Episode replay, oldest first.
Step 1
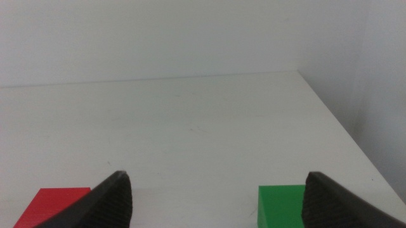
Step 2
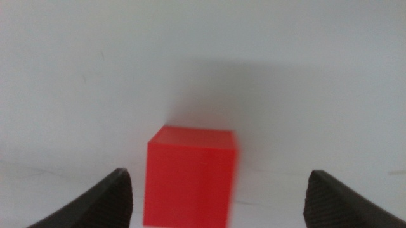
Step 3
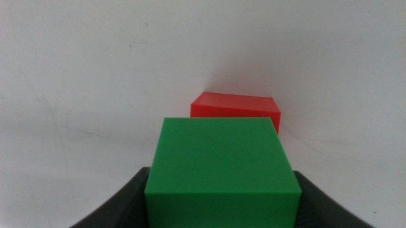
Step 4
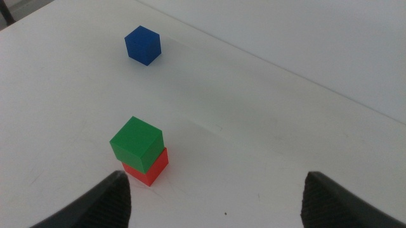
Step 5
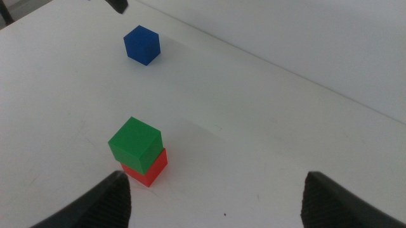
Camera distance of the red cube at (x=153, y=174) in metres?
~0.443 meters
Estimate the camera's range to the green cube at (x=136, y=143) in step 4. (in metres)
~0.386 meters
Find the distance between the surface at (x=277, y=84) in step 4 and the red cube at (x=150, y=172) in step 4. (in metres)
~0.326 meters
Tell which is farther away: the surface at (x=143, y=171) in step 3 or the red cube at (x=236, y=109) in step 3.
The red cube at (x=236, y=109) in step 3
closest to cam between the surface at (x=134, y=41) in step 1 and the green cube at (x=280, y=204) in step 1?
The green cube at (x=280, y=204) in step 1
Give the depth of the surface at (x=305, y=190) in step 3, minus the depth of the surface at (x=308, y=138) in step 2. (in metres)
-0.101 meters
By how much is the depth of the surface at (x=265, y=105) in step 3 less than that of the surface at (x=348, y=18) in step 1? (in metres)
0.408 meters
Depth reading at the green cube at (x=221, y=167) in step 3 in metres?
~0.100 meters
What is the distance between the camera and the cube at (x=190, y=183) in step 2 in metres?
~0.156 meters
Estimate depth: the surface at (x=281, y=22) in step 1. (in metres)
~0.586 meters
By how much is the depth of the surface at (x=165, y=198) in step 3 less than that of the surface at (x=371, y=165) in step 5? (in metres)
0.404 meters
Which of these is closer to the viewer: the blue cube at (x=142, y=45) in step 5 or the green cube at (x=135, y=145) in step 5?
The green cube
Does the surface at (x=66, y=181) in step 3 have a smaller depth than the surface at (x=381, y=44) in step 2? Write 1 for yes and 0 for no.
0
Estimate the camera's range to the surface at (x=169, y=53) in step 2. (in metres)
~0.189 meters
